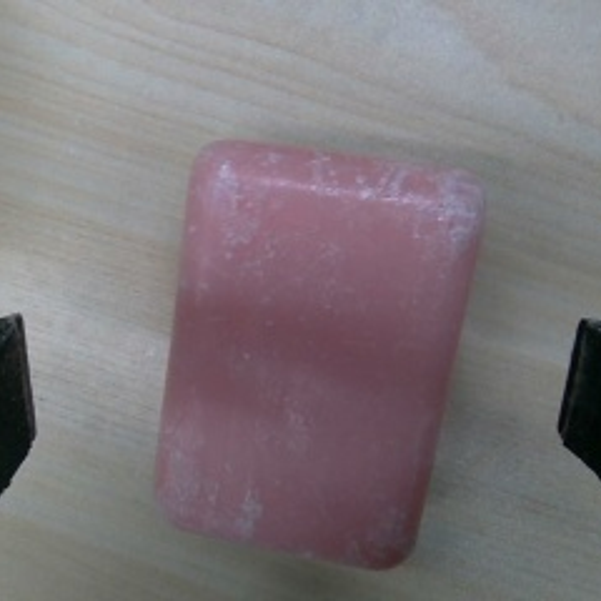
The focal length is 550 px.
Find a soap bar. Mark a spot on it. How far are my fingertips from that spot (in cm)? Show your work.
Where the fingertips would meet: at (287, 331), depth ≈ 11.2 cm
Soap bar: at (321, 359), depth ≈ 9.6 cm
Forward = object depth − fingertip depth = 9.6 − 11.2 = -1.6 cm
Right of the fingertips ≈ 0.5 cm
Down from the fingertips ≈ 0.4 cm
Straight-line distance = √(forward² + right² + down²) = √((-1.6)² + 0.5² + 0.4²) = 1.7 cm
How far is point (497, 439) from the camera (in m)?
0.124
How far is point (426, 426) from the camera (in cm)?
9.6
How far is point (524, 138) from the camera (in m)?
0.114
